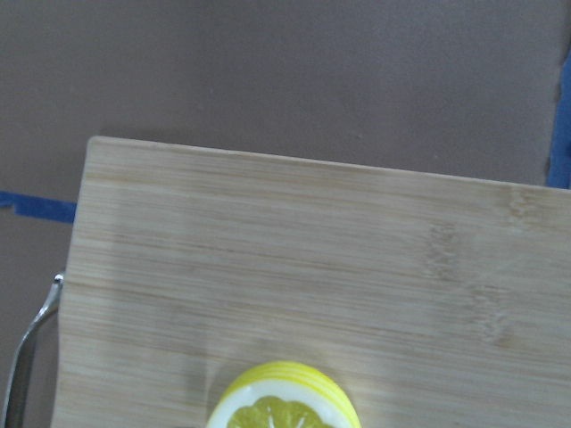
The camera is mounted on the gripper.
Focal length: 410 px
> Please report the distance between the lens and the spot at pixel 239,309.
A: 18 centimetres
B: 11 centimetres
A
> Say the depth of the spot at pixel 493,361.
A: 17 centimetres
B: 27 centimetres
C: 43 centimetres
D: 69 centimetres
A
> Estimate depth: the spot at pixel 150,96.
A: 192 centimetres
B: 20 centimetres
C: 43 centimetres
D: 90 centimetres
B
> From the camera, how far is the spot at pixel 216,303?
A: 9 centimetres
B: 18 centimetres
B
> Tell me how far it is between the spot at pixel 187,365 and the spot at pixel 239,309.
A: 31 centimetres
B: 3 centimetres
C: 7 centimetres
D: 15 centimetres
B
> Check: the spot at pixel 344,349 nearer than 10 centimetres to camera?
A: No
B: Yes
A
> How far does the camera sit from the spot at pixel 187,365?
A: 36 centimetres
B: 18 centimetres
B
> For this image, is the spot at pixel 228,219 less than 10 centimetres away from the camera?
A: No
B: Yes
A
